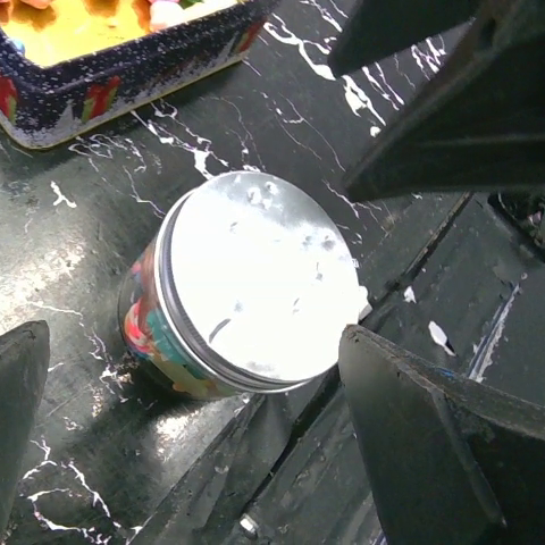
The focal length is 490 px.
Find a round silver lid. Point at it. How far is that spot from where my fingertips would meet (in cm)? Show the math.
Where the fingertips would meet: at (192, 335), depth ≈ 14.9 cm
Round silver lid: at (260, 258), depth ≈ 18.0 cm
Ahead = object depth − fingertip depth = 18.0 − 14.9 = 3.1 cm
Right of the fingertips ≈ 2.5 cm
Down from the fingertips ≈ -2.5 cm
Total distance = √(ahead² + right² + down²) = √(3.1² + 2.5² + (-2.5)²) = 4.7 cm
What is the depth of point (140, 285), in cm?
20.0
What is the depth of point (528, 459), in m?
0.065
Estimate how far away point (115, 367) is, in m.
0.215
